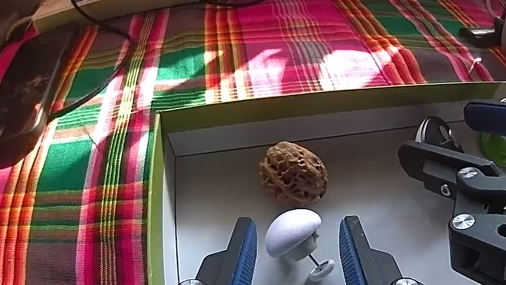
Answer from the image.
**Distance of the walnut at (292, 172) from the lens?**
13.4 cm

**How far back from the lens is the dark phone?**
20.1 cm

**Determine the physical width of the walnut at (292, 172).**
3.0 cm

